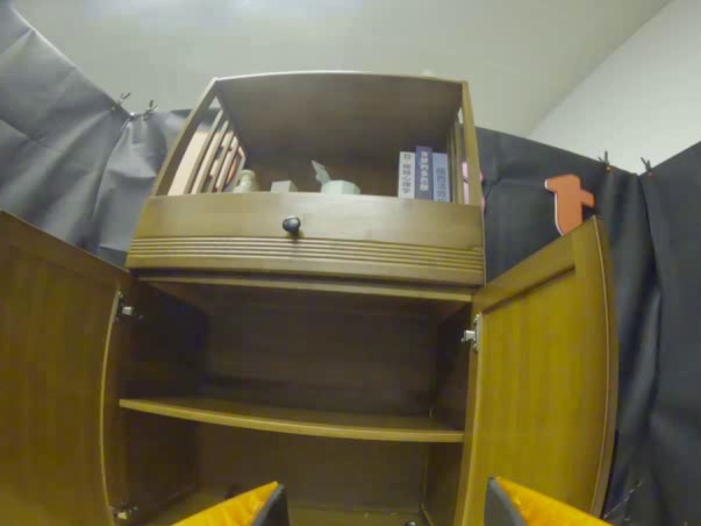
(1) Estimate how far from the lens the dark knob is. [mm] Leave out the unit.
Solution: 542
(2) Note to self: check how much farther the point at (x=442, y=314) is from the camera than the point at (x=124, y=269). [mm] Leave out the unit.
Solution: 131
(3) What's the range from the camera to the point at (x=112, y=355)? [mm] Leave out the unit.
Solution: 481
